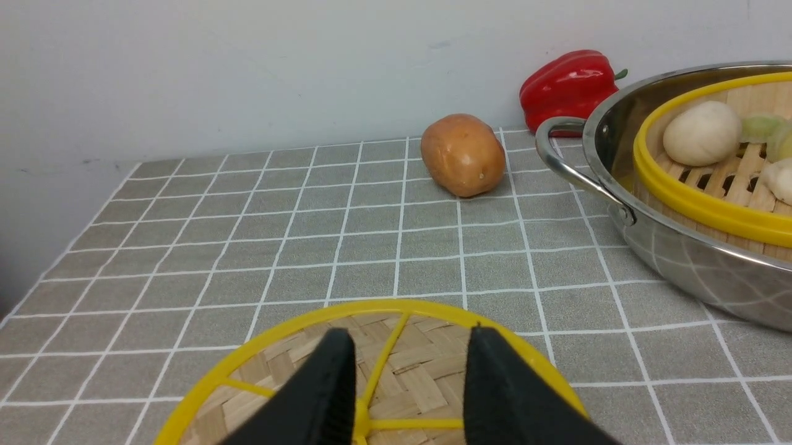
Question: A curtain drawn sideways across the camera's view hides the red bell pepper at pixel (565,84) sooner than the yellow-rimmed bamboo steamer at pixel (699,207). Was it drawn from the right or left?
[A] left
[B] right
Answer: A

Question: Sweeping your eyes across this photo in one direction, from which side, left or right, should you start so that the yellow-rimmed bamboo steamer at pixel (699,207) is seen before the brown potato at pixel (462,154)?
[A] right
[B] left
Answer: A

